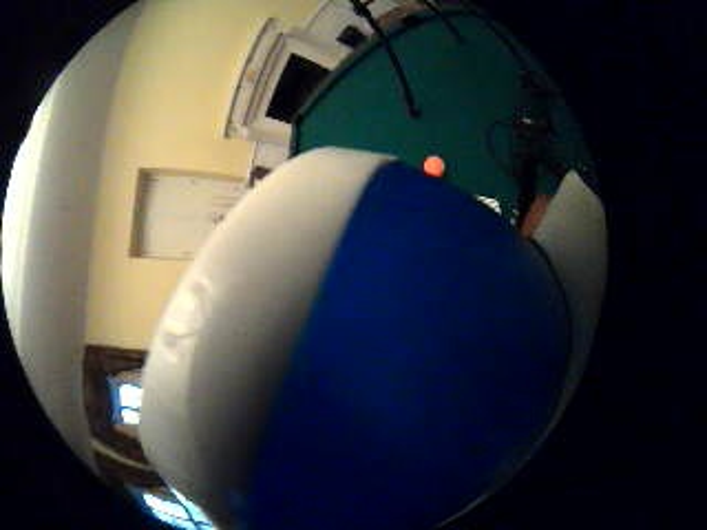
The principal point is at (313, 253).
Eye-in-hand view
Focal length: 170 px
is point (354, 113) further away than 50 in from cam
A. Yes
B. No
B.
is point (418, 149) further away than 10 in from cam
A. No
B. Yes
B.
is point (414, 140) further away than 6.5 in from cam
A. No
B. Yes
B.
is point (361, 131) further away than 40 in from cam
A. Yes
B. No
B.
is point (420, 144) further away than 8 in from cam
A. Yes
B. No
A.
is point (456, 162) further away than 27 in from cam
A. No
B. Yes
A.
